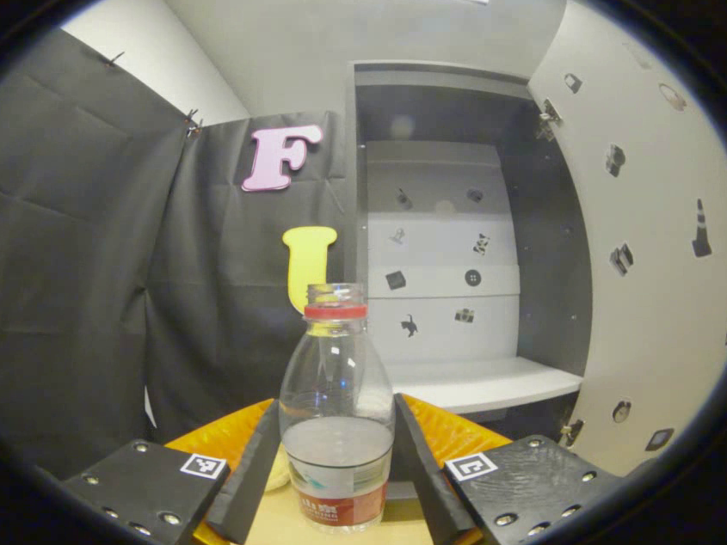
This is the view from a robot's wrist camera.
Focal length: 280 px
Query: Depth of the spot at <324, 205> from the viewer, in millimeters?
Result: It's 845 millimeters away.
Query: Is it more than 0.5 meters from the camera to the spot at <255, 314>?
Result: yes
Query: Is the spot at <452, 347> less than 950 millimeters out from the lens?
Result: yes
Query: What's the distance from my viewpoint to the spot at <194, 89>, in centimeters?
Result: About 120.7 centimeters.
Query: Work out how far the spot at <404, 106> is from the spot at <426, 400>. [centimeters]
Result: The distance is about 62.4 centimeters.
